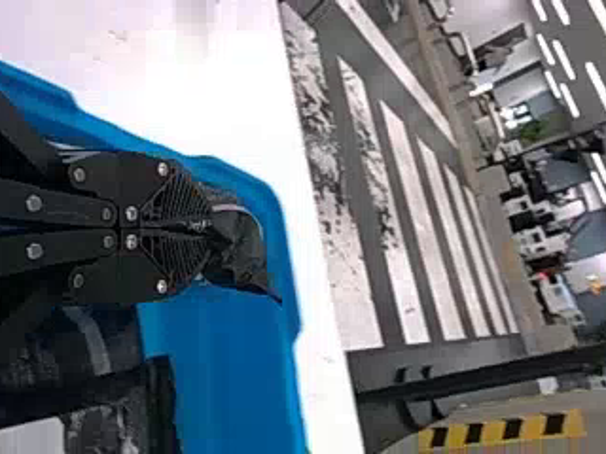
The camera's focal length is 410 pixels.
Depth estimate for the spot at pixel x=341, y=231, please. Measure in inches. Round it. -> 88 inches.
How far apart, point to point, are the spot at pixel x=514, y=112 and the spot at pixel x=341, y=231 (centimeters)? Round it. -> 639 centimeters.
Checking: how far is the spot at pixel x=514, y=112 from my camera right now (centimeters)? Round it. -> 708 centimeters.
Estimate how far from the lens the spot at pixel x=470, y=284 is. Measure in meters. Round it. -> 4.18 meters.
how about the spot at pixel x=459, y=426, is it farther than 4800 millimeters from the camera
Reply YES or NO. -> NO.
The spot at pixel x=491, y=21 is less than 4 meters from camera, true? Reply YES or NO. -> NO.
